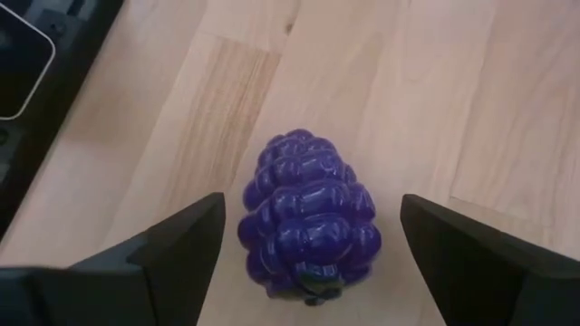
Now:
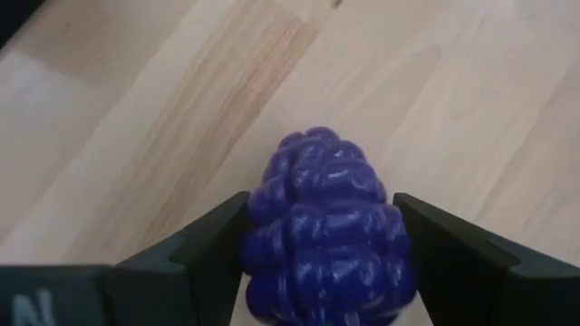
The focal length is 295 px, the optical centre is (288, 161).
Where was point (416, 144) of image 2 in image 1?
[386, 115]
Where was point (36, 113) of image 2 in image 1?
[86, 180]
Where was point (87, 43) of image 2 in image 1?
[111, 117]
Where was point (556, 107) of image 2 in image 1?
[495, 50]
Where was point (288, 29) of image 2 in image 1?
[257, 60]
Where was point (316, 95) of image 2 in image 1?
[293, 102]
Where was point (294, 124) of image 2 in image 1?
[283, 129]
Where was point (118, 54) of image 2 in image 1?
[135, 119]
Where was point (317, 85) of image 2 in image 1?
[292, 94]
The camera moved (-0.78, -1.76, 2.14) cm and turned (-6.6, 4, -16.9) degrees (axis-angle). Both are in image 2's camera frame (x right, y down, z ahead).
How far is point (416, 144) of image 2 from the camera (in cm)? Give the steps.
In image 1: (386, 115)
Lens distortion: small
Without the rotation = (386, 115) rotated by (6.6, -4, 16.9) degrees = (379, 109)
Parallax in x = 379 - 416 = -37 px
Pixels from centre = 379 - 288 = 91 px
Depth = (focal length · move right - pixels from centre · move ahead) / parallax = (295 · (-0.78) - 91 · 2.14) / (-37) = (-230.1 - 194.74) / (-37) = -424.84 / (-37) = 11.5 cm
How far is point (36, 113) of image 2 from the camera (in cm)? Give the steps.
In image 1: (86, 180)
Lens distortion: small
Without the rotation = (86, 180) rotated by (6.6, -4, 16.9) degrees = (61, 80)
Parallax in y = 80 - 113 = -33 px
Pixels from centre = 80 - 161 = -81 px
Depth = (focal length · move down - pixels from centre · move ahead) / parallax = (295 · (-1.76) - (-81) · 2.14) / (-33) = (-519.2 - (-173.34)) / (-33) = -345.86 / (-33) = 10.5 cm
